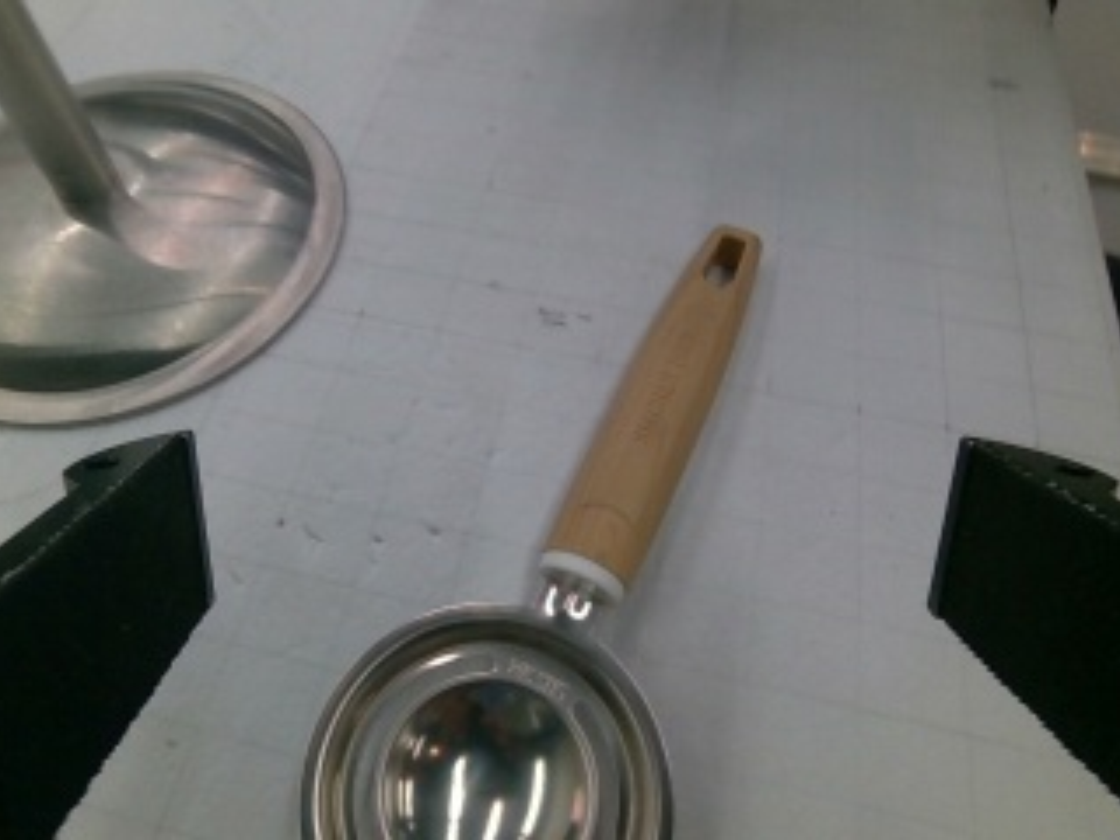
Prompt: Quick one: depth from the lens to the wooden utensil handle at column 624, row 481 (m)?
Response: 0.178 m

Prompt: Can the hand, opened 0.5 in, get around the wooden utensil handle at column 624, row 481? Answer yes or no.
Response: no

